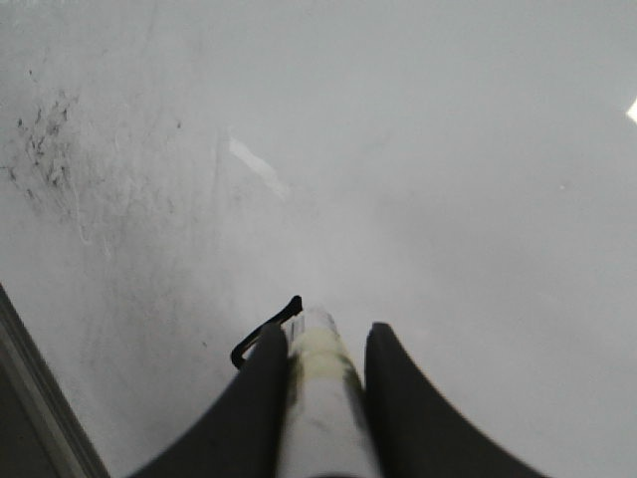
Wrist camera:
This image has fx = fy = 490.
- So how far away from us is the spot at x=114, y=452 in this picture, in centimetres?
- 20.4 centimetres
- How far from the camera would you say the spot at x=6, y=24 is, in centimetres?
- 27.2 centimetres
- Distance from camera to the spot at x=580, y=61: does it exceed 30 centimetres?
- No
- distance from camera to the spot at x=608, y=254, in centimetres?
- 15.1 centimetres
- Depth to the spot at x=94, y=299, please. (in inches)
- 8.7 inches
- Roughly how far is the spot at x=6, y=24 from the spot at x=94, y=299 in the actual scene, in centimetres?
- 17.0 centimetres
